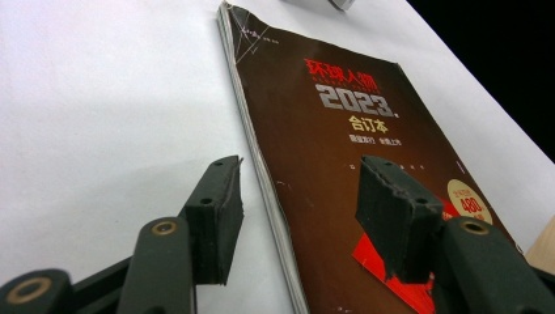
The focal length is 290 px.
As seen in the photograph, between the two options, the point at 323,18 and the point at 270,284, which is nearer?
the point at 270,284

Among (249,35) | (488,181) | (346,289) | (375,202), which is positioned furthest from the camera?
(488,181)

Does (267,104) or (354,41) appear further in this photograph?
(354,41)

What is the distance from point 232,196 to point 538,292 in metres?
0.07

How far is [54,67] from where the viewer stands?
0.425ft

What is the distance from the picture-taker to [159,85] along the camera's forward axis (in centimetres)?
15.2

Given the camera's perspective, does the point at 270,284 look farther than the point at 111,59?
No

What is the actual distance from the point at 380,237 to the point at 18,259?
113 mm

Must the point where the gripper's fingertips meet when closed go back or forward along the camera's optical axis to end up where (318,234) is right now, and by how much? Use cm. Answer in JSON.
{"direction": "forward", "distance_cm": 2.8}

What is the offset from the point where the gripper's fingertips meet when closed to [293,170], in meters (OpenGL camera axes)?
(0.000, 0.000, -0.043)

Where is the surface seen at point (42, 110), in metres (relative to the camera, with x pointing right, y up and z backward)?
(-0.097, 0.019, -0.117)

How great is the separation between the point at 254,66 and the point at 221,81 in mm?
27

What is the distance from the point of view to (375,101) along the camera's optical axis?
9.76 inches

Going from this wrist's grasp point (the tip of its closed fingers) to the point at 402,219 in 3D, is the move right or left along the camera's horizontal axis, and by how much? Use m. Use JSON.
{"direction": "right", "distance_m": 0.023}

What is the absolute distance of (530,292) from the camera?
47 mm

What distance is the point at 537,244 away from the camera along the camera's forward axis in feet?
0.83

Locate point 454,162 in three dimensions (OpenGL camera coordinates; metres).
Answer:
(0.161, -0.005, -0.256)

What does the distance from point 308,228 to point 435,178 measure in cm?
14.1

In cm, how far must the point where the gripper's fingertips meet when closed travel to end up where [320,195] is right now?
4.7

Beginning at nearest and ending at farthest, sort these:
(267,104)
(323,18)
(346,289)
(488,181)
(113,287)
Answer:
(113,287)
(346,289)
(267,104)
(488,181)
(323,18)

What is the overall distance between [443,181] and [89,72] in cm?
25.0

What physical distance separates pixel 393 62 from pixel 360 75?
0.319 ft

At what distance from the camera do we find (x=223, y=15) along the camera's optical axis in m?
0.20

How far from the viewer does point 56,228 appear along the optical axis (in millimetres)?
98

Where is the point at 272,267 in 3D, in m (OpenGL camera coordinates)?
(-0.002, -0.049, -0.127)

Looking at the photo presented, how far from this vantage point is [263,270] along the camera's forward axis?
0.407ft

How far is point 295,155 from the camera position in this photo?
0.16 metres
